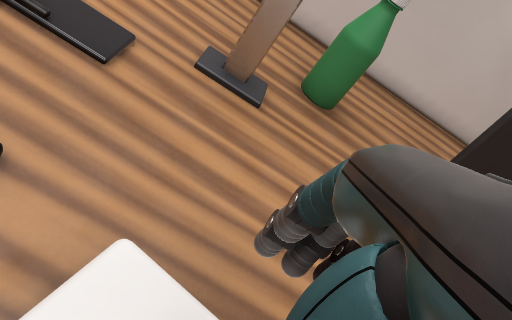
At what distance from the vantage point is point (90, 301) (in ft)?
0.735

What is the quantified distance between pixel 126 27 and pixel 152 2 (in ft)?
0.309

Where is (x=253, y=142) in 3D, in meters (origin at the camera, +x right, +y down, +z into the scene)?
(-0.003, -0.019, 0.473)

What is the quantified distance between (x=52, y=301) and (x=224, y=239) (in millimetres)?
157

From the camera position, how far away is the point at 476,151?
570 millimetres

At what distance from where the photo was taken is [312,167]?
0.504 metres

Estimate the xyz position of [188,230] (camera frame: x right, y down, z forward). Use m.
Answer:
(-0.051, 0.054, 0.340)

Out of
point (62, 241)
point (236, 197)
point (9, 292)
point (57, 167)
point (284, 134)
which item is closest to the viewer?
point (9, 292)

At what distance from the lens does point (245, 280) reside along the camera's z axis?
0.336 m

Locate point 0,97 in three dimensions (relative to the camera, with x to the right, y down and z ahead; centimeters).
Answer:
(-18.8, -4.6, 32.9)

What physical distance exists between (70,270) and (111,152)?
0.111m

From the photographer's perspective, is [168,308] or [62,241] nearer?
[168,308]

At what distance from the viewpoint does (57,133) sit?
33.5 centimetres

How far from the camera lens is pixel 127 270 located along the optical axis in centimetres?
24.7

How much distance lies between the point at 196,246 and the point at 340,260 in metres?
0.250

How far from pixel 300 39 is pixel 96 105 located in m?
0.485

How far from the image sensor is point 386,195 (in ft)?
0.333

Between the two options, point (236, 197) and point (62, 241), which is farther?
point (236, 197)

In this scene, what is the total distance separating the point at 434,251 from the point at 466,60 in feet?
2.673

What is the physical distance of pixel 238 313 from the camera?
312 millimetres

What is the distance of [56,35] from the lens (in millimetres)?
413

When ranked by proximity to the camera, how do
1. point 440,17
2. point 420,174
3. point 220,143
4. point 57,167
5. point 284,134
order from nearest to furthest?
point 420,174 → point 57,167 → point 220,143 → point 284,134 → point 440,17

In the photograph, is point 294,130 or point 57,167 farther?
point 294,130
